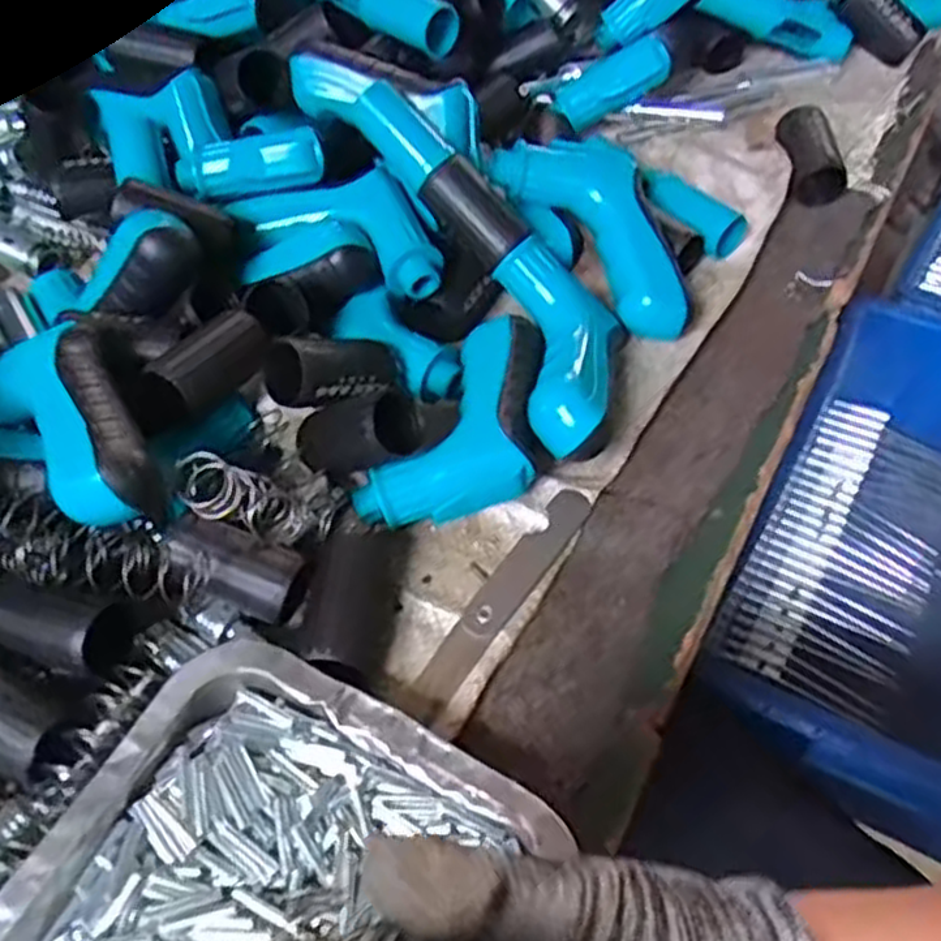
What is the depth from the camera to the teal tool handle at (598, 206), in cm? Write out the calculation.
Edges: (520, 140), (688, 324)
Actual size across the line of sight ≈ 14.3 cm
Size in the image = √((688 − 520)² + (324 − 140)²) = 249 px
Focal length ≈ 900 px
Distance from the camera = focal length × actual size / size in the image = 900 × 14.3 / 249 = 51.7 cm
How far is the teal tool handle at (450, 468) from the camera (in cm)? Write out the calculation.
Edges: (535, 326), (389, 527)
Actual size across the line of sight ≈ 12.6 cm
Size in the image = √((535 − 389)² + (527 − 326)²) = 248 px
Distance from the camera = focal length × actual size / size in the image = 900 × 12.6 / 248 = 45.7 cm
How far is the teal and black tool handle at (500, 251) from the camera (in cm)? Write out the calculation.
Edges: (320, 46), (607, 442)
Actual size across the line of sight ≈ 29.0 cm
Size in the image = √((607 − 320)² + (442 − 46)²) = 489 px
Distance from the camera = focal length × actual size / size in the image = 900 × 29.0 / 489 = 53.4 cm
